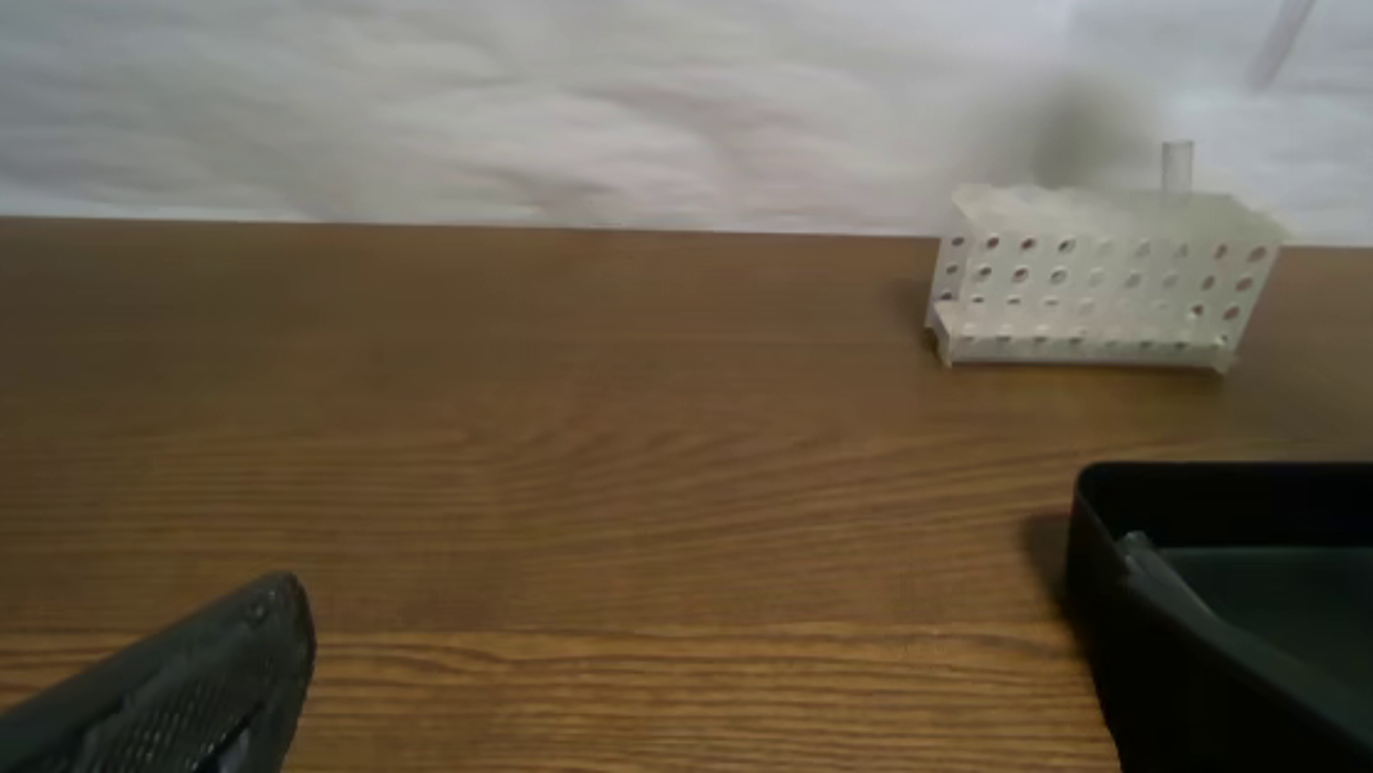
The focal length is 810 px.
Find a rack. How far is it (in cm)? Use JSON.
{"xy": [1101, 276], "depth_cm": 45.8}
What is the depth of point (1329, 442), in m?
0.426
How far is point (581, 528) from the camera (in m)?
0.352
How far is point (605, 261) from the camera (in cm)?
59.0
